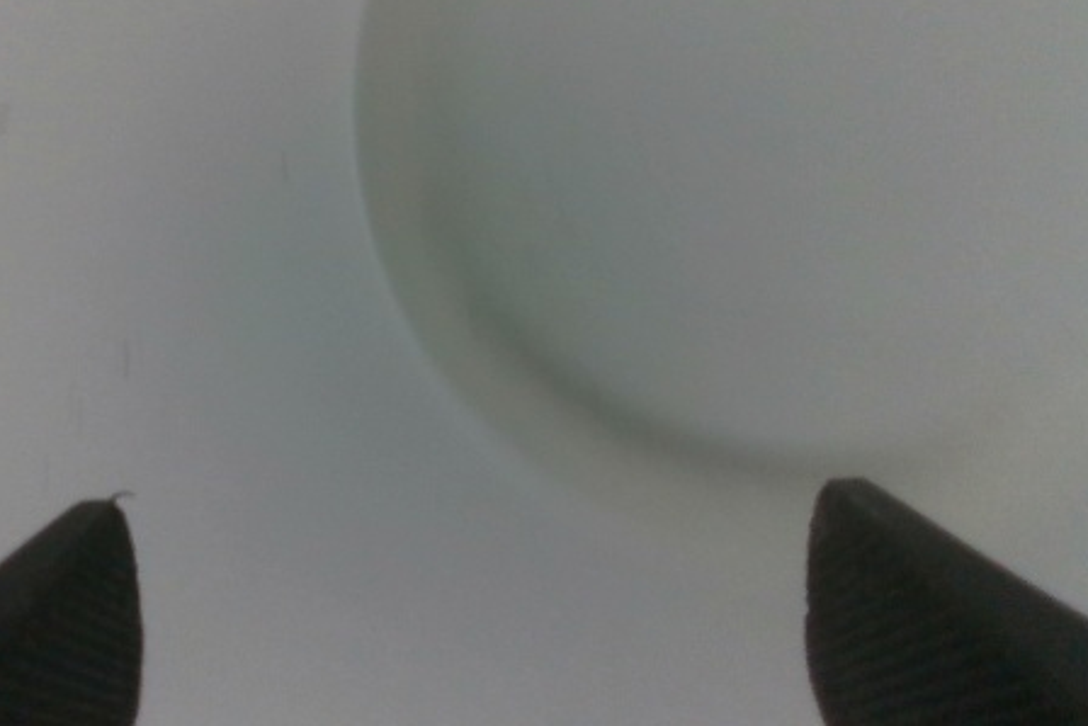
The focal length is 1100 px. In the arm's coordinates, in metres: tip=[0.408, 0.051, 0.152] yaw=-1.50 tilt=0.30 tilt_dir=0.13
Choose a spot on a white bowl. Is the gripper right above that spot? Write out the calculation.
White bowl: at (778, 142)
Going straight down, the gripper lands at: (468, 385)
Offset right in the picture ≈ 0.070 m
Offset up in the picture ≈ 0.052 m
Picture right, in the arm's axes = (cos(yaw), sin(yaw)) = (cos(-1.50), sin(-1.50)) = (0.071, -0.997)
Picture up, in the arm's axes = (-sin(yaw), cos(yaw)) = (0.997, 0.071)
Move = offset right × picture right + offset up × picture up = 0.070 × (0.071, -0.997) + 0.052 × (0.997, 0.071) = (0.057, -0.066) m
New position = tip + move = (0.408, 0.051) + (0.057, -0.066) = (0.465, -0.015) m
Length of the move = √(0.057² + (-0.066)²) = 0.087 m
Lined up (within 0.02 m)? 0.087 ≥ 0.02, so no
